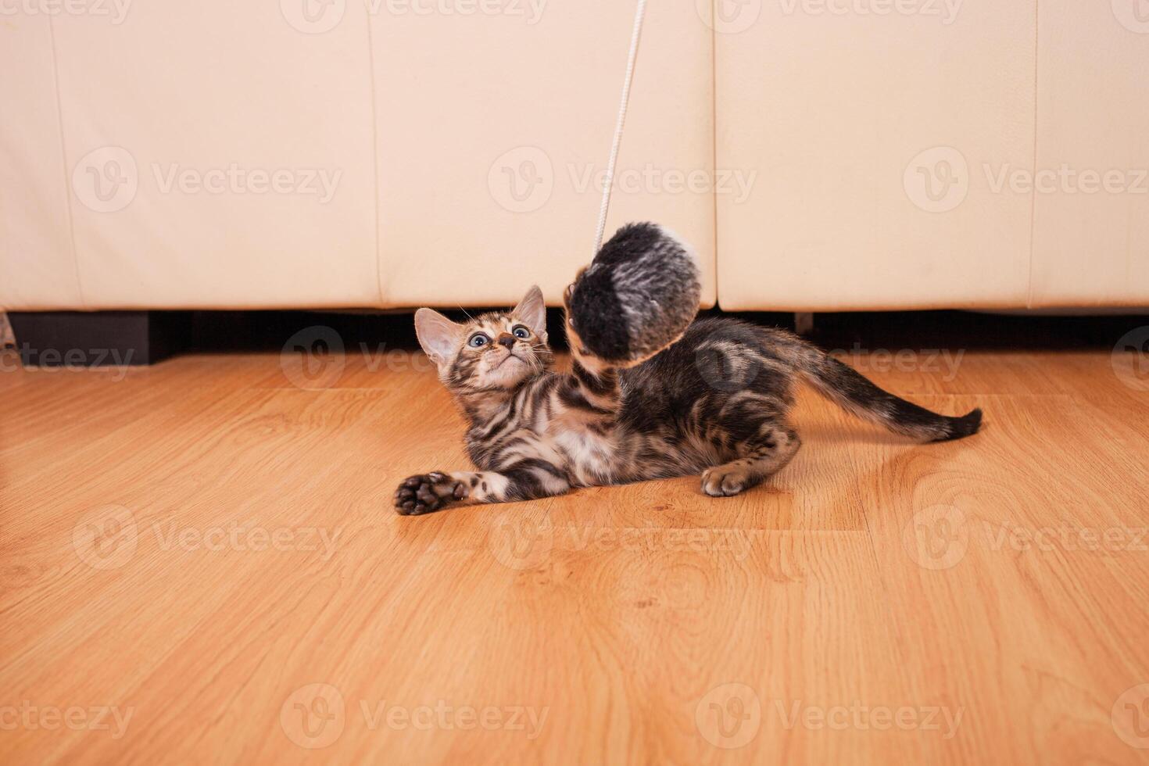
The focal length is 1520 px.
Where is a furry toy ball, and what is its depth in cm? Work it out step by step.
Position in the image: (635, 295)
Edges: (592, 352), (677, 239)
Size in the image = sqrt((677 - 592)**2 + (352 - 239)**2) = 141 px
Real size ~ 7.3 cm
Depth = focal length * real size / size in the image = 1520 * 7.3 / 141 = 78.7 cm
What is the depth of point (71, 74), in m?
1.20
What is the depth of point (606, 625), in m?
0.74
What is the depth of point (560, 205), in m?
1.19
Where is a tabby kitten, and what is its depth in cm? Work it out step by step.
Position in the image: (633, 406)
Edges: (463, 411), (978, 411)
Size in the image = 978 - 463 = 515 px
Real size ~ 32.3 cm
Depth = focal length * real size / size in the image = 1520 * 32.3 / 515 = 95.3 cm
